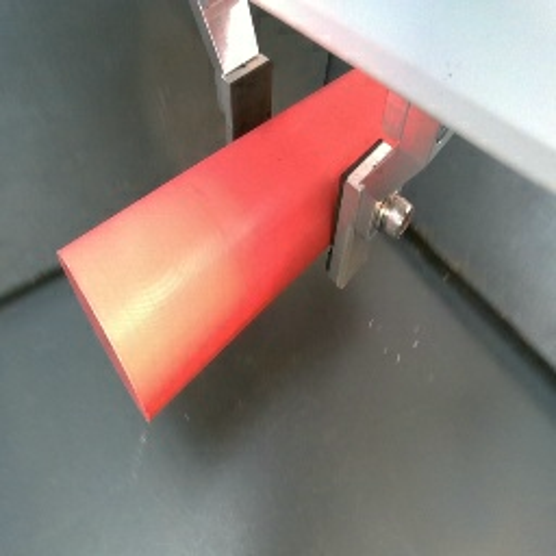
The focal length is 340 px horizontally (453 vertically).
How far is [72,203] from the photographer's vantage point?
0.186 metres

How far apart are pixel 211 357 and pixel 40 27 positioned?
162 millimetres

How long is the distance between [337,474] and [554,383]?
0.122 metres

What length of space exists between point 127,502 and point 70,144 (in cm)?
14.1

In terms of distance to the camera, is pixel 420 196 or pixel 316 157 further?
pixel 420 196

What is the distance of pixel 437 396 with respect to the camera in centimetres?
16.7

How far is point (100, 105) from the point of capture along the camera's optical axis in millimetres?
188

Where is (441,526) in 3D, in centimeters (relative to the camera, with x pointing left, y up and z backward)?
(-7.0, -7.6, -13.9)

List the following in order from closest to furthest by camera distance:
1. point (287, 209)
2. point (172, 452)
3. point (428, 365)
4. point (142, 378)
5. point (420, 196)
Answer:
point (142, 378)
point (287, 209)
point (172, 452)
point (428, 365)
point (420, 196)

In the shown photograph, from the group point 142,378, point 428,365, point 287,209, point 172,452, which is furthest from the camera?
point 428,365

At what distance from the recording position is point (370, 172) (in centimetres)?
11.9

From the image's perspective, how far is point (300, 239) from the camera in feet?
0.426

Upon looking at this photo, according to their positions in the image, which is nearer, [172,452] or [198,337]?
[198,337]

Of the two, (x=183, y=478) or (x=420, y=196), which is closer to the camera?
(x=183, y=478)

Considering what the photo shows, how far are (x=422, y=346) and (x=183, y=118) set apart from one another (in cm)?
17.1

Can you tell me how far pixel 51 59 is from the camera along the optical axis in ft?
0.577

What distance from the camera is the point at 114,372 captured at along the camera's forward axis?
0.165m

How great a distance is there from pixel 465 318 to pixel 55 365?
0.714ft

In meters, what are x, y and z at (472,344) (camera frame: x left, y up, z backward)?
(-0.108, -0.026, -0.182)

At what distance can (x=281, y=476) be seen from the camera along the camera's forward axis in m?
0.145

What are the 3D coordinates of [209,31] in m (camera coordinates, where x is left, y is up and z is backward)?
(0.026, 0.077, -0.139)

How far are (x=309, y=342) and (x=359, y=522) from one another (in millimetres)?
66

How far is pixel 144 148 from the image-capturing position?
20.0cm
